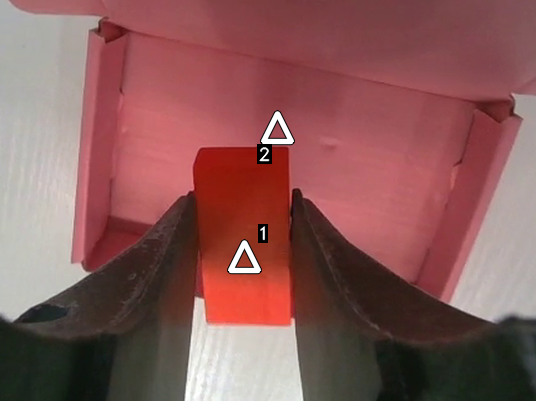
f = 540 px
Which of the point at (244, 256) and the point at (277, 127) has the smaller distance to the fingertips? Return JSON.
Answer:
{"result": "point at (244, 256)"}
